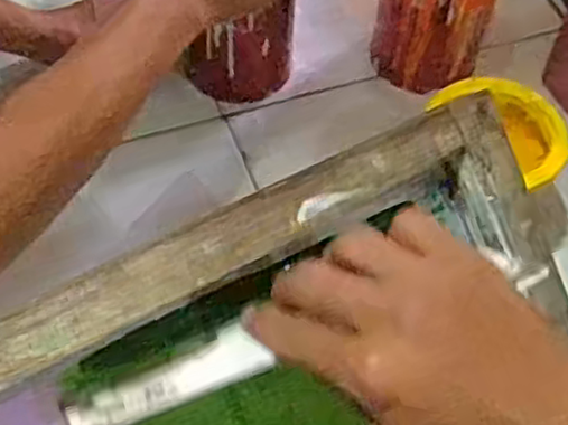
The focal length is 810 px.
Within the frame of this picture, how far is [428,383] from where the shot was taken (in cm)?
30.0

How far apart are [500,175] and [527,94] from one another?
0.785 ft

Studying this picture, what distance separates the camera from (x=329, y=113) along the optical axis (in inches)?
30.79

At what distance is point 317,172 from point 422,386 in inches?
5.13

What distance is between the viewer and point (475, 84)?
638mm

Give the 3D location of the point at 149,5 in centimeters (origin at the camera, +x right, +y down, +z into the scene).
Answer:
(-9.0, -14.0, 55.3)

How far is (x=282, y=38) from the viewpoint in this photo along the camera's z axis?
75.7 cm

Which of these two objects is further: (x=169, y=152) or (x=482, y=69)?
(x=482, y=69)

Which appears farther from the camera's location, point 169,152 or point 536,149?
point 169,152

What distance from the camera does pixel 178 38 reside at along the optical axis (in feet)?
1.89

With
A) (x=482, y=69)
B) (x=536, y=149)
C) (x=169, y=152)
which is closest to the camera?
(x=536, y=149)

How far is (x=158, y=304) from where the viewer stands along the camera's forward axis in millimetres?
363

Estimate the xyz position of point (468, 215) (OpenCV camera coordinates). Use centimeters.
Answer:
(10.2, 0.2, 44.6)

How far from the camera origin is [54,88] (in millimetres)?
506

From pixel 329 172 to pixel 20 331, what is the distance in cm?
15.9

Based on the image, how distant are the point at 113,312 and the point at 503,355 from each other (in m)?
0.17

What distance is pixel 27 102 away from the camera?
0.49 m

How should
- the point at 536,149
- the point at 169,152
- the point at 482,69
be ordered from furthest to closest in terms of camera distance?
the point at 482,69 > the point at 169,152 > the point at 536,149

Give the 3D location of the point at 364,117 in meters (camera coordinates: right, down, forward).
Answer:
(0.077, -0.090, 0.774)

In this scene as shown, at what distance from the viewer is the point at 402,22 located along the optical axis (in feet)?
2.45

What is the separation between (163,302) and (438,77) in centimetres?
49.9

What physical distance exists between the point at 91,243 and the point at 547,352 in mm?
493
